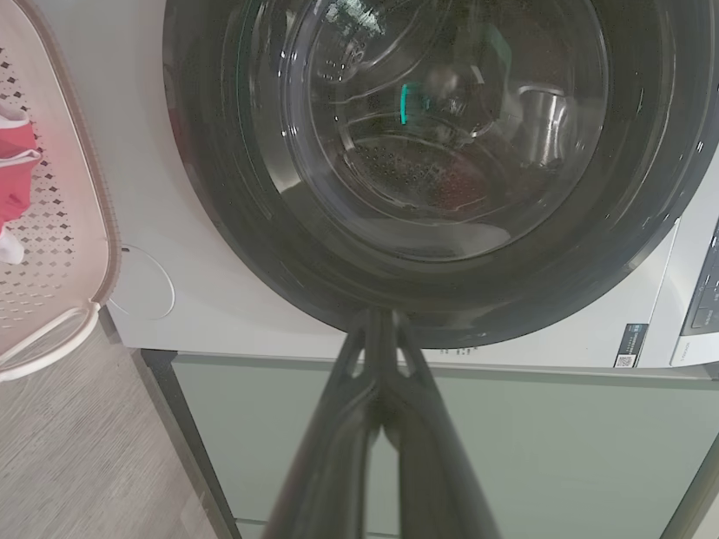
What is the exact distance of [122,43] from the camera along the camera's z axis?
45.6 cm

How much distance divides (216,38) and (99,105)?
0.179 metres

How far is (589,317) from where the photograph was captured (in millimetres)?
486

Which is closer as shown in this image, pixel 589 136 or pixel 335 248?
pixel 589 136

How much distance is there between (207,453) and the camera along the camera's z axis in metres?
0.772

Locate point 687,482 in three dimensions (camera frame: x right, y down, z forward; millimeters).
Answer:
(507, 329, 585)

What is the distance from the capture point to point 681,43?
0.325 m

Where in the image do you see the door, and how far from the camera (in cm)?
(445,142), 46.2 cm

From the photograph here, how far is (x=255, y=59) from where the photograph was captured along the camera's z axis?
1.366 feet

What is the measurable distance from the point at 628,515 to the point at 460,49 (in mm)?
754

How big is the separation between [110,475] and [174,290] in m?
0.339

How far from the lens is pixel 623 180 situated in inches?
15.27

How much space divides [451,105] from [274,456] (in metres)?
0.627

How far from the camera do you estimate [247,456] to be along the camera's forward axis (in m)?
0.752

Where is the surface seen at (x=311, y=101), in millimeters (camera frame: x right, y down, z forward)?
(-50, -179, 472)

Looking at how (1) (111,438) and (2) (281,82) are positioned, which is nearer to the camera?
(2) (281,82)

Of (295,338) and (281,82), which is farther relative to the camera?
(295,338)

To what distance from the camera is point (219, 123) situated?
0.436 m
